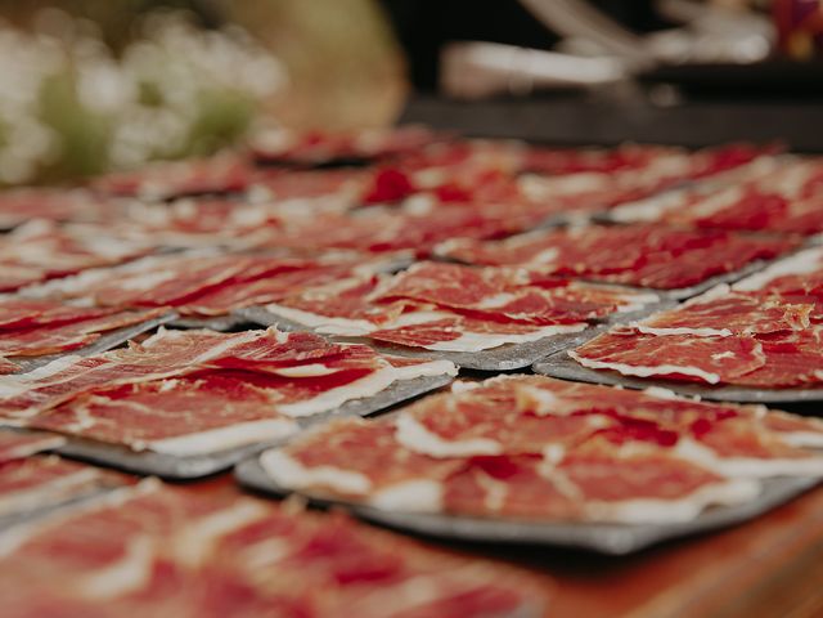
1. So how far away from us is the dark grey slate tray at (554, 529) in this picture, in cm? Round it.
approx. 64 centimetres
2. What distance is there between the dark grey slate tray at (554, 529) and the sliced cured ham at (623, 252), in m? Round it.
approx. 0.51 metres
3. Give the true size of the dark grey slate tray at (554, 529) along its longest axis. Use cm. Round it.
approx. 21 centimetres
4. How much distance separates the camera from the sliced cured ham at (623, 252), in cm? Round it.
approx. 114 centimetres
